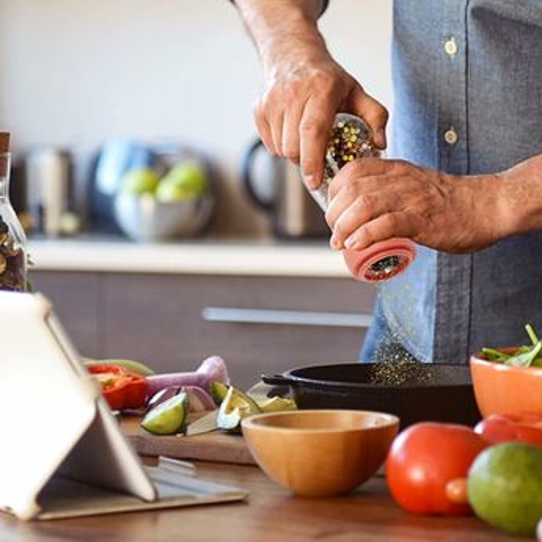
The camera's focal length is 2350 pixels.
What's the range from the camera to pixel column 398, row 344?
Answer: 3.21 metres
Estimate how far the cast iron skillet located at column 385, row 390 lies from pixel column 347, row 157 in the physical scene.
Answer: 0.48 metres
the depth at the cast iron skillet located at column 385, row 390?
Answer: 2.33 metres
Which object lies further away from the lens, pixel column 76, row 409 or pixel column 347, row 157?
Answer: Pixel column 347, row 157
Range to pixel column 346, row 223?
Answer: 2.67 metres
How far is pixel column 398, row 344 located from pixel column 76, row 409?
Answer: 1.10 metres
